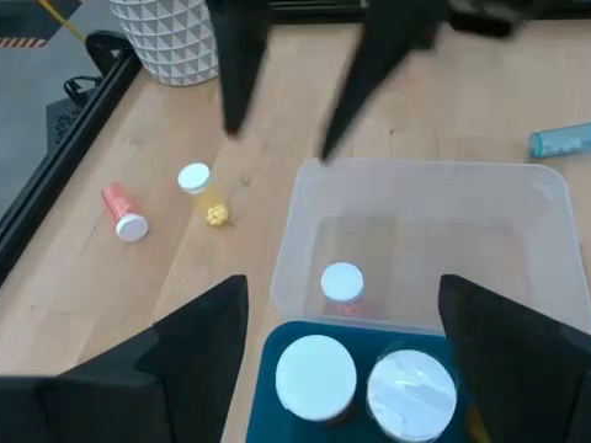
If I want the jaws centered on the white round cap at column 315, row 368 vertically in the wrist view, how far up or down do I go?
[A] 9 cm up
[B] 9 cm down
[B] 9 cm down
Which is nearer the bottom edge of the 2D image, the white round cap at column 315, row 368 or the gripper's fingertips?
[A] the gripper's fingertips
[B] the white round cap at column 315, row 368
[B] the white round cap at column 315, row 368
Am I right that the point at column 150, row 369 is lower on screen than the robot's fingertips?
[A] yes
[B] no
[A] yes
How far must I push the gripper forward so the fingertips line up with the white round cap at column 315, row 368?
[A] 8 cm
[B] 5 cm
[A] 8 cm
